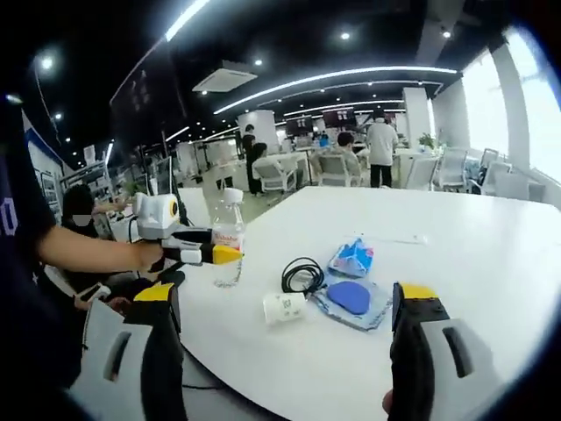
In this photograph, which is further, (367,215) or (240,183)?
(240,183)

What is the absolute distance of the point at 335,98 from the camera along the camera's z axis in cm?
520.4

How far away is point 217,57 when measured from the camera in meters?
2.23

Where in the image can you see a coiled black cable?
(303,275)

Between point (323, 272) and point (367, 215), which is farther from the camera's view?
point (367, 215)

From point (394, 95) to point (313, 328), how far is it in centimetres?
665.7

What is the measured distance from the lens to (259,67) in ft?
9.23

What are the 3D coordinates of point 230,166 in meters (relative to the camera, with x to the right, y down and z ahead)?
(-1.551, -1.185, 5.195)

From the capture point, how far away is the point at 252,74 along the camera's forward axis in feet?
8.87

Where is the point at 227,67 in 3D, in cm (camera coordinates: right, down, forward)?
(-90.2, -221.7, 225.3)

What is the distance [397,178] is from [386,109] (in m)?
3.51

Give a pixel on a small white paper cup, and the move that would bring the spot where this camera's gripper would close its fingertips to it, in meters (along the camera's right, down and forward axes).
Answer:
(284,306), offset (-0.010, 0.138, 0.194)

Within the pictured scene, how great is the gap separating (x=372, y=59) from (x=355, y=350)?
448.9cm

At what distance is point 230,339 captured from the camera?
298mm

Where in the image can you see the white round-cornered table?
(491, 263)

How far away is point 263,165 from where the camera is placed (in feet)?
9.87

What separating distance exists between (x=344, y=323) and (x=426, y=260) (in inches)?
12.21

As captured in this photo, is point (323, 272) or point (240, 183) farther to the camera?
point (240, 183)

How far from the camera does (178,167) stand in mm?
4961

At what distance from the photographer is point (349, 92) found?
16.429ft
